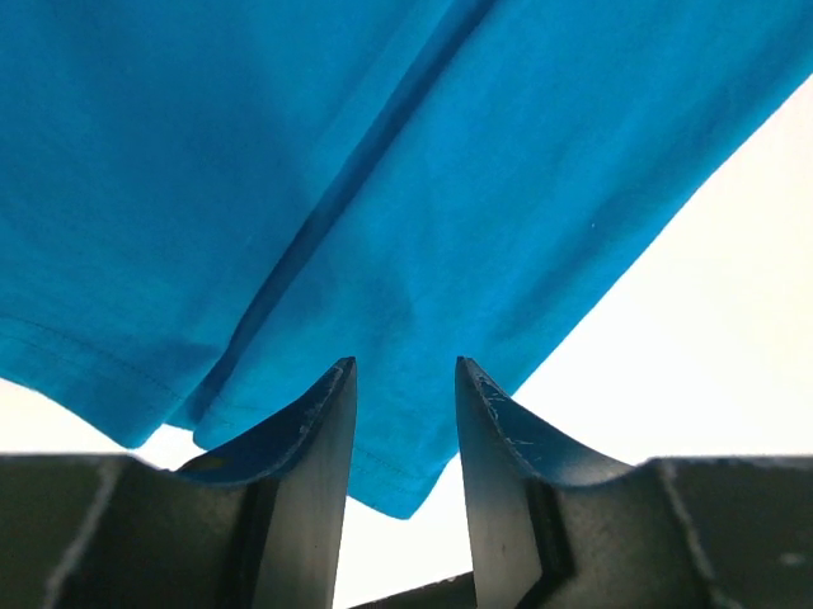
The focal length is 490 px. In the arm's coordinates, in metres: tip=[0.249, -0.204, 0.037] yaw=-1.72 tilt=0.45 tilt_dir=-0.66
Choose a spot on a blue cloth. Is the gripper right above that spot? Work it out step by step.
Blue cloth: pixel (255, 193)
Where the gripper would land: (394, 339)
Gap right in the image ≈ -0.037 m
Gap up in the image ≈ 0.053 m
Image right, in the arm's axes = (cos(yaw), sin(yaw)) = (cos(-1.72), sin(-1.72)) = (-0.149, -0.989)
Image up, in the arm's axes = (-sin(yaw), cos(yaw)) = (0.989, -0.149)
Move = gap right × image right + gap up × image up = -0.037 × (-0.149, -0.989) + 0.053 × (0.989, -0.149) = (0.058, 0.029) m
Target = tip + move = (0.249, -0.204) + (0.058, 0.029) = (0.307, -0.175) m
Distance to move = √(0.058² + 0.029²) = 0.065 m
Lined up (within 0.02 m)? 0.065 ≥ 0.02, so no
